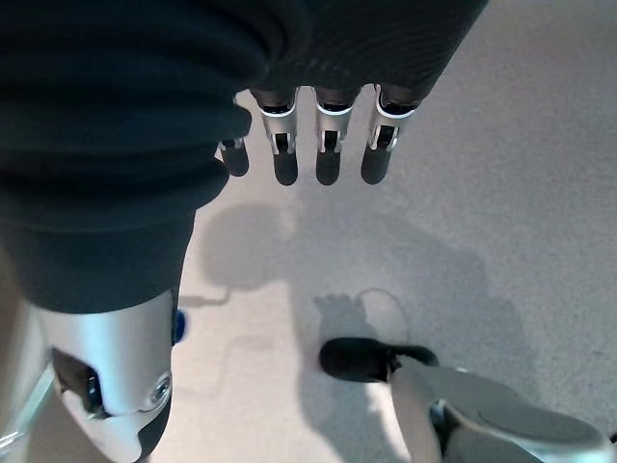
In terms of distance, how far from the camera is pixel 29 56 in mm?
45

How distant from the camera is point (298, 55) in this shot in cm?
8.0

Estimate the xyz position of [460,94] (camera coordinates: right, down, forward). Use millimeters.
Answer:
(332, -304, 614)

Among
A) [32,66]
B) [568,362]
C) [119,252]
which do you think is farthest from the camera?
[568,362]

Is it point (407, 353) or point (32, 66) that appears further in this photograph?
point (407, 353)

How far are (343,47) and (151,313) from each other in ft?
0.332

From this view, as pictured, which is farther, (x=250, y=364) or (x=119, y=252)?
(x=250, y=364)

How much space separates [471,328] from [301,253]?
1.044ft

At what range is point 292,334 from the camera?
546mm

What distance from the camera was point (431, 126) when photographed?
0.605 m

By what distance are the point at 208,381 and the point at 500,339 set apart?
50.2 cm

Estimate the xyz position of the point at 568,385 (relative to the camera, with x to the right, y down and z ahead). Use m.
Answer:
(0.434, 0.219, 0.482)

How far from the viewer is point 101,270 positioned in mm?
78

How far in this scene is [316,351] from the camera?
534mm

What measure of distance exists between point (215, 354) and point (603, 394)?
633 millimetres

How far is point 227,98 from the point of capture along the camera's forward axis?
6.5 centimetres

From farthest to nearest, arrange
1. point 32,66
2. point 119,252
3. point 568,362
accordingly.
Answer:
point 568,362 → point 119,252 → point 32,66

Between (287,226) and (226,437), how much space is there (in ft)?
1.255

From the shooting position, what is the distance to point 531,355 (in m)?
0.500

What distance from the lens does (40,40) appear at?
44 mm

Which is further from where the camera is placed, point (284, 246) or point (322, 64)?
point (284, 246)

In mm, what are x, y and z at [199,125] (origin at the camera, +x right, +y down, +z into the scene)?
(-19, -24, 61)

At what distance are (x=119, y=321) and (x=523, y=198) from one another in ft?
2.164
